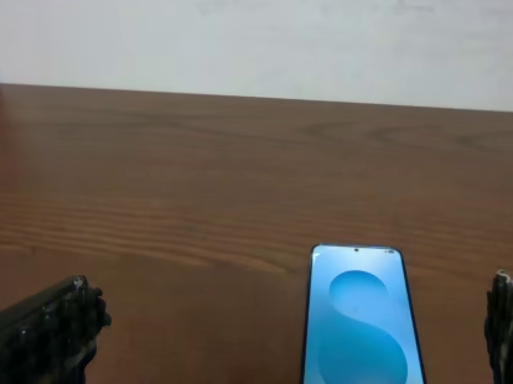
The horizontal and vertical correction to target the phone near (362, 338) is 4.2 cm right and 14.7 cm down.
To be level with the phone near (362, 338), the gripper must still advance 11.4 cm.
